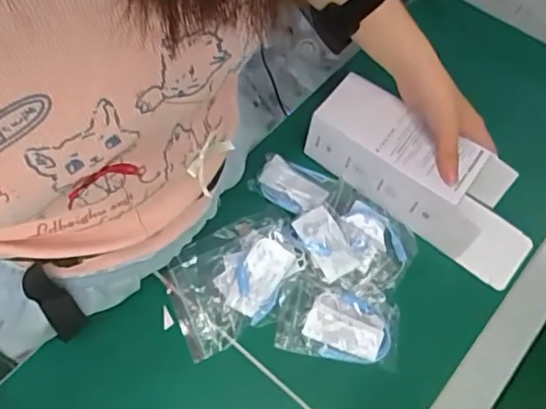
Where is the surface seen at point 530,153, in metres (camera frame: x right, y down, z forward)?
(0.297, -0.058, 0.647)

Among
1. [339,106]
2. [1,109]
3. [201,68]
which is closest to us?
[1,109]

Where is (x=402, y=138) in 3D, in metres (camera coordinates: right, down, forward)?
(0.125, -0.064, 0.543)

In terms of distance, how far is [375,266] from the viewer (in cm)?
55.2

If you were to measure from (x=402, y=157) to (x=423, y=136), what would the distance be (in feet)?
0.105

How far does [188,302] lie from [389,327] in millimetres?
189

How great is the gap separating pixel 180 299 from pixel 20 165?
32.0 cm

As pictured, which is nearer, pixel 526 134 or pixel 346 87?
pixel 346 87

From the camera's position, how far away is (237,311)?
0.518m

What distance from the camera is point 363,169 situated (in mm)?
554

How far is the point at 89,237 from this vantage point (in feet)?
1.170

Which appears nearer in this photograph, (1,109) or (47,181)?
(1,109)

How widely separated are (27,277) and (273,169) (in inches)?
10.56

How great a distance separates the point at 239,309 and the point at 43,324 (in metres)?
0.169

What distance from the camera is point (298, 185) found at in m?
0.571

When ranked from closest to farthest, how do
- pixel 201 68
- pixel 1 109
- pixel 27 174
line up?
pixel 1 109
pixel 27 174
pixel 201 68

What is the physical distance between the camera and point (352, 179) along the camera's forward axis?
0.578 m

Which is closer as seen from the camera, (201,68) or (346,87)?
(201,68)

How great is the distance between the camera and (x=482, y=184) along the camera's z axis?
0.559 m

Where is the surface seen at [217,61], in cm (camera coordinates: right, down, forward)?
(-2.6, -6.6, 26.2)

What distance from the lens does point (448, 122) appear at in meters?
0.512

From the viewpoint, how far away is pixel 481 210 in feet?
1.901

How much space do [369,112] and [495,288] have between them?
21.4cm
